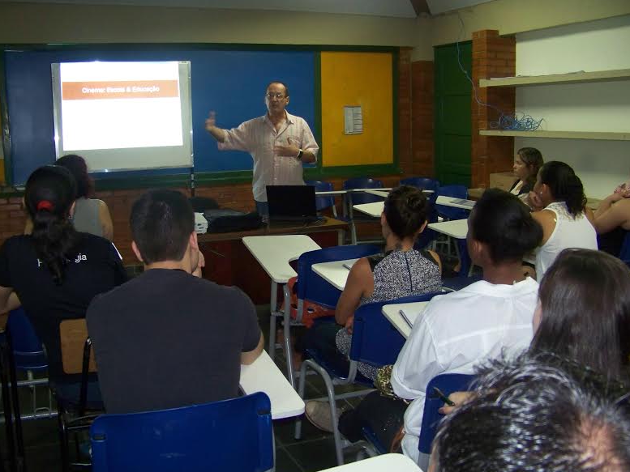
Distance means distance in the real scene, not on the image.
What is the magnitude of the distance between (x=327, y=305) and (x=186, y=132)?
4.14 metres

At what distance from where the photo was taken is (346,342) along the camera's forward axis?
2.80 m

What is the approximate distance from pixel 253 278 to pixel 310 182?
198 cm

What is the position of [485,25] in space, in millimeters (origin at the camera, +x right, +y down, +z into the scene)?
(1737, -2150, 6980)

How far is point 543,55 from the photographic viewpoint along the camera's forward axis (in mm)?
6476

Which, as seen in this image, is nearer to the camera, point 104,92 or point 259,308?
point 259,308

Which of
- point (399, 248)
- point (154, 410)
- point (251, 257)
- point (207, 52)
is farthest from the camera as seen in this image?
point (207, 52)

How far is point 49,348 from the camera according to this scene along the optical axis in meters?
2.46

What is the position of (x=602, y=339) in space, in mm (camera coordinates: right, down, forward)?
(547, 198, 1297)

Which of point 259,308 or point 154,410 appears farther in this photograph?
point 259,308

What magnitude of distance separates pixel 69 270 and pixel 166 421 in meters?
1.11

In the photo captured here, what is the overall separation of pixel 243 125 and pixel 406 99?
2.76 meters

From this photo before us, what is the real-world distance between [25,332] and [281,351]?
1794mm

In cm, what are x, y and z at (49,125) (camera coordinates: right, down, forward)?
(-253, -106, 652)

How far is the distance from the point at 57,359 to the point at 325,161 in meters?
5.42

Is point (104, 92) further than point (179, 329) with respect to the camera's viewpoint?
Yes

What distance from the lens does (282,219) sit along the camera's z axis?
4966mm

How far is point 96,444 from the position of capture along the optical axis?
151cm

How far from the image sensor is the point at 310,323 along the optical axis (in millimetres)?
3343

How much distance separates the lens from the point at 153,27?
6733mm

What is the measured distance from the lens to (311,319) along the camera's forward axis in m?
3.35

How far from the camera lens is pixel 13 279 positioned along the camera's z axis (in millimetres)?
2416

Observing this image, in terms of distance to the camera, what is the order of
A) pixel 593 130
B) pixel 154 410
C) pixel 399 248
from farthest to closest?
pixel 593 130 > pixel 399 248 > pixel 154 410
